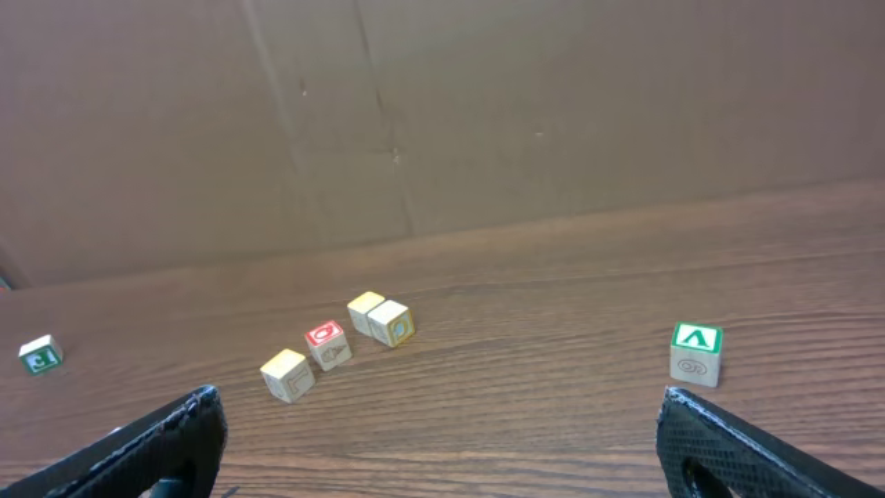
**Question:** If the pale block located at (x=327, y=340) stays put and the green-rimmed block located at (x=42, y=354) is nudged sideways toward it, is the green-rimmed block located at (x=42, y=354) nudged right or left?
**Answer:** right

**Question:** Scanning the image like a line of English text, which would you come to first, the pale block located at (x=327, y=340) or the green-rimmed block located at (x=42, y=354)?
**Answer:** the green-rimmed block

